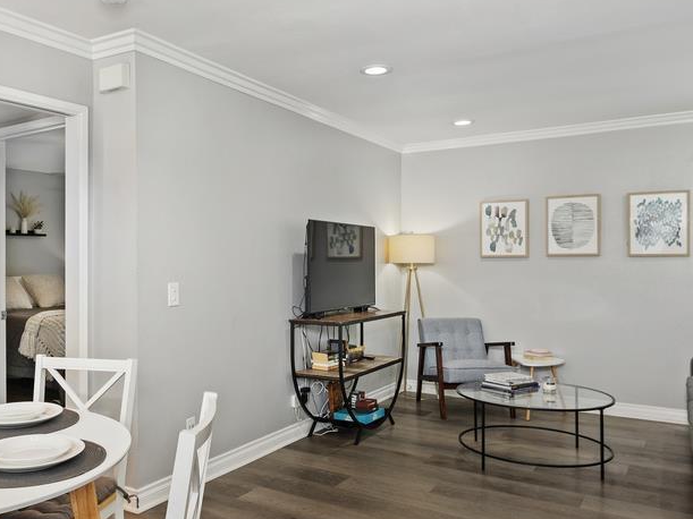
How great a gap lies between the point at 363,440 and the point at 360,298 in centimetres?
114

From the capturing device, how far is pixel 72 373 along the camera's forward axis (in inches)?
131

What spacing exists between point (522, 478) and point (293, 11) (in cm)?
290

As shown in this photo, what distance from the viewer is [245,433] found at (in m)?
4.03

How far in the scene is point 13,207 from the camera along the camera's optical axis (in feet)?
18.0

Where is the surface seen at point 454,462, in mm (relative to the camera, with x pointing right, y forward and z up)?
(663, 4153, -1305)

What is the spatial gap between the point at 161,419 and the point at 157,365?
0.30 meters

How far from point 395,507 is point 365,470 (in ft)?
1.92

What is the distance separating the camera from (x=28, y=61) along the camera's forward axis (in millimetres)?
2982

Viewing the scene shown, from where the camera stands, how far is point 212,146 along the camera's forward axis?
376 cm

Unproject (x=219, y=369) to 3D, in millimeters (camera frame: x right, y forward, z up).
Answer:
(-784, 3789, -678)

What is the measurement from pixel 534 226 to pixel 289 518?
3.70 metres

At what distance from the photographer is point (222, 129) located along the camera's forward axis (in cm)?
386

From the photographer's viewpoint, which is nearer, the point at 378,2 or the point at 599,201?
the point at 378,2

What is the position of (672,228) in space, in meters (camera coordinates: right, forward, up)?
(2.48, 5.44, 0.22)

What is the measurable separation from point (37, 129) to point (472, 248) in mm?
3941

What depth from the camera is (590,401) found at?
4.16 metres

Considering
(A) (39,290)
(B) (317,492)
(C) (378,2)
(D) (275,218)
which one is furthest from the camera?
(A) (39,290)

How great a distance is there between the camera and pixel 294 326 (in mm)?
4518

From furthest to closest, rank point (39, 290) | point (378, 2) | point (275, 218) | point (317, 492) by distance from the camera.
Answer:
point (39, 290), point (275, 218), point (317, 492), point (378, 2)

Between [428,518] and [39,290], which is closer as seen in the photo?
[428,518]

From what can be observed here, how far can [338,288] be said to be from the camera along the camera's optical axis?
4851 millimetres

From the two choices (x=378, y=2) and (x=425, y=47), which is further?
(x=425, y=47)
